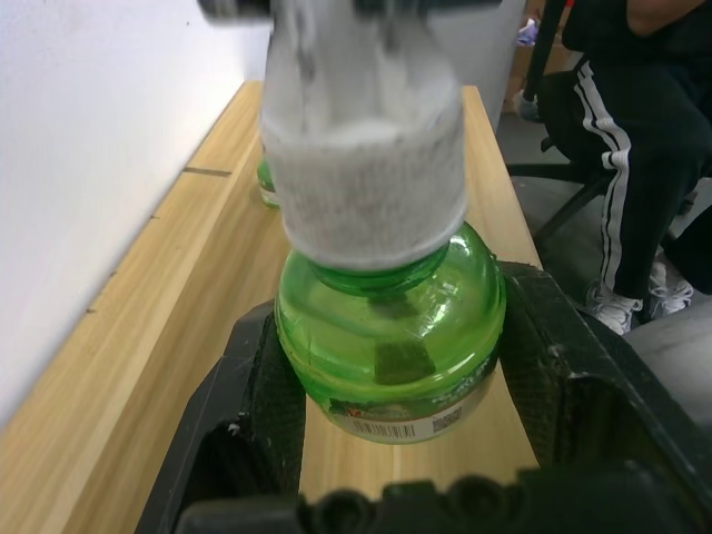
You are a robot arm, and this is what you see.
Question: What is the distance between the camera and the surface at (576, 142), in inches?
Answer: 36.6

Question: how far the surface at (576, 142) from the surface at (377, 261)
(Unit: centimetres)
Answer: 102.0

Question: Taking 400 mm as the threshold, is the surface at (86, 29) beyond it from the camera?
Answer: No.

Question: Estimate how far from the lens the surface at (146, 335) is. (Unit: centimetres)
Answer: 23.3

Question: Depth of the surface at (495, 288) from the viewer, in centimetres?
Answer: 7.7

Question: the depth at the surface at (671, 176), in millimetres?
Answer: 875

